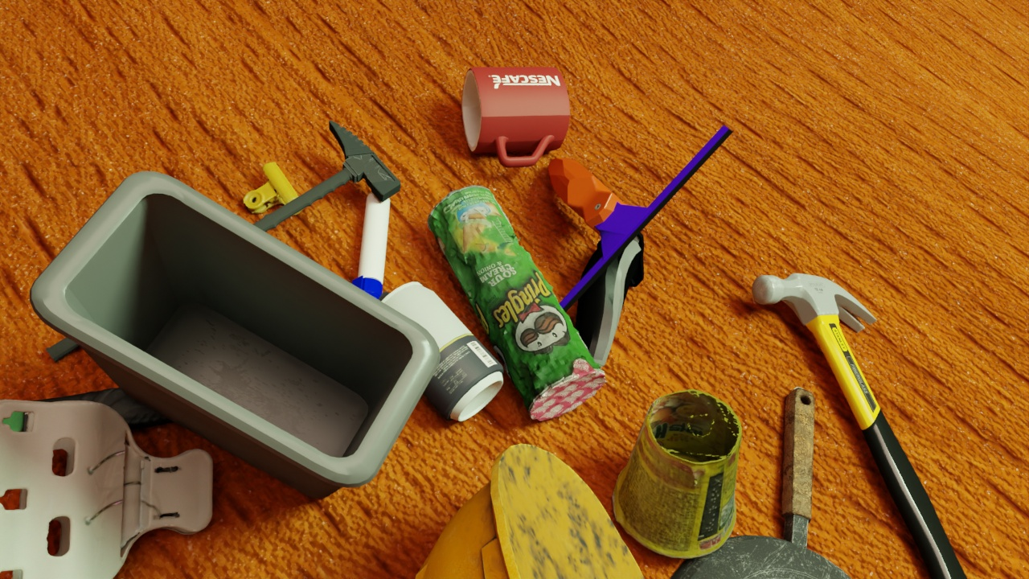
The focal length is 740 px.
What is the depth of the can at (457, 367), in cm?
62.5
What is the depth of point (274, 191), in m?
0.683
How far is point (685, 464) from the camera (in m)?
0.520
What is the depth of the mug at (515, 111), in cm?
79.0
